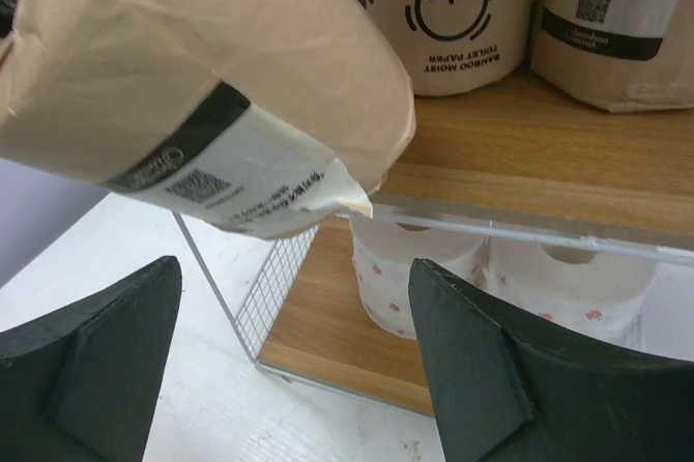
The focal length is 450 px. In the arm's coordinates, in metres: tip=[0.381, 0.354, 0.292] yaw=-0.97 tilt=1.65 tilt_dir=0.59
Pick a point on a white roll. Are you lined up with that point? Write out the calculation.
White roll: at (582, 288)
Spot straight below the gripper: (294, 267)
Error right in the picture: about 0.162 m
Error up in the picture: about 0.079 m, ignoring height (the point only appears below the landing spot because of the viewpoint)
Picture right, in the arm's axes = (cos(yaw), sin(yaw)) = (cos(-0.97), sin(-0.97)) = (0.565, -0.825)
Picture up, in the arm's axes = (-sin(yaw), cos(yaw)) = (0.825, 0.565)
Move = error right * picture right + error up * picture up = 0.162 * (0.565, -0.825) + 0.079 * (0.825, 0.565) = (0.157, -0.089) m
Target = tip + move = (0.381, 0.354) + (0.157, -0.089) = (0.538, 0.265) m
Length of the move = sqrt(0.157^2 + (-0.089)^2) = 0.180 m
Lined up (within 0.02 m)? 0.180 >= 0.02, so no
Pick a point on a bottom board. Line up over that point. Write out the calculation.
Bottom board: at (326, 345)
Spot straight below the gripper: (294, 267)
Error right in the picture: about -0.023 m, ignoring height (the point only appears right of the landing spot because of the viewpoint)
Error up in the picture: about 0.117 m, ignoring height (the point only appears below the landing spot because of the viewpoint)
Picture right, in the arm's axes = (cos(yaw), sin(yaw)) = (cos(-0.97), sin(-0.97)) = (0.565, -0.825)
Picture up, in the arm's axes = (-sin(yaw), cos(yaw)) = (0.825, 0.565)
Move = error right * picture right + error up * picture up = -0.023 * (0.565, -0.825) + 0.117 * (0.825, 0.565) = (0.084, 0.085) m
Target = tip + move = (0.381, 0.354) + (0.084, 0.085) = (0.465, 0.439) m
Length of the move = sqrt(0.084^2 + 0.085^2) = 0.120 m
Lined up before moving (within 0.02 m)? 0.120 >= 0.02, so no
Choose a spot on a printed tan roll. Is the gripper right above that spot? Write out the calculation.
Printed tan roll: at (640, 32)
Spot straight below the gripper: (294, 267)
Error right in the picture: about 0.154 m
Error up in the picture: about 0.099 m
Picture right, in the arm's axes = (cos(yaw), sin(yaw)) = (cos(-0.97), sin(-0.97)) = (0.565, -0.825)
Picture up, in the arm's axes = (-sin(yaw), cos(yaw)) = (0.825, 0.565)
Move = error right * picture right + error up * picture up = 0.154 * (0.565, -0.825) + 0.099 * (0.825, 0.565) = (0.169, -0.071) m
Target = tip + move = (0.381, 0.354) + (0.169, -0.071) = (0.550, 0.283) m
Length of the move = sqrt(0.169^2 + (-0.071)^2) = 0.183 m
Lined up (within 0.02 m)? 0.183 >= 0.02, so no
